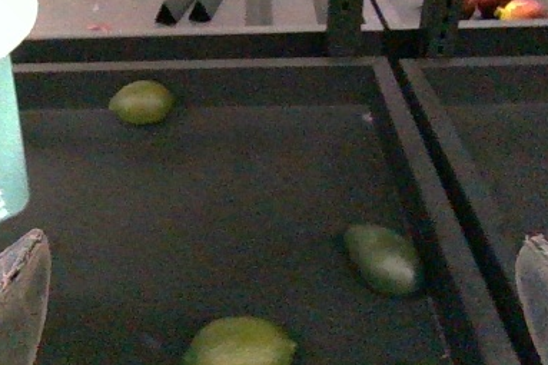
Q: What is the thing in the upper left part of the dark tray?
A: It looks like a green lime or lemon.
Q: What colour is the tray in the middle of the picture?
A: The tray is dark grey, almost black.
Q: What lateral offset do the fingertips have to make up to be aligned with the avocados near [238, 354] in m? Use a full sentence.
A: The off-center distance of the avocados near [238, 354] from the gripper centerline is 0.007 meters left.
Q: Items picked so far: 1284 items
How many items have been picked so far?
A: 1284 items
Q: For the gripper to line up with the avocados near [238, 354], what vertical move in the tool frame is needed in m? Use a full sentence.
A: In the gripper's frame, the avocados near [238, 354] sits relative to its pointing line, up or down, at 0.348 meters down.
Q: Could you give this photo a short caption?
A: A few green fruits lie scattered in a dark tray, seen from between a gripper's fingers.
